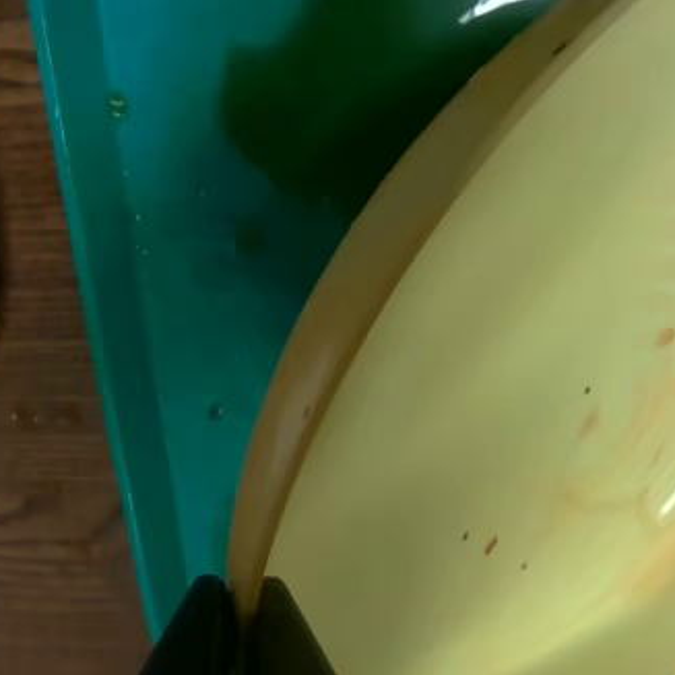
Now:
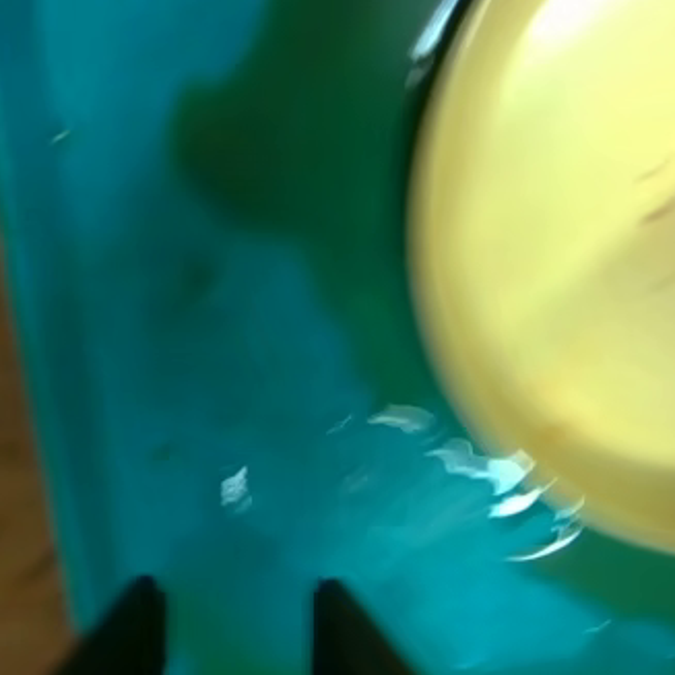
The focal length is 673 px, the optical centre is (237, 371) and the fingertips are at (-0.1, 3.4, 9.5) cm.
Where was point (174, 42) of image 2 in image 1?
[223, 6]
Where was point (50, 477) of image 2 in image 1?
[114, 448]
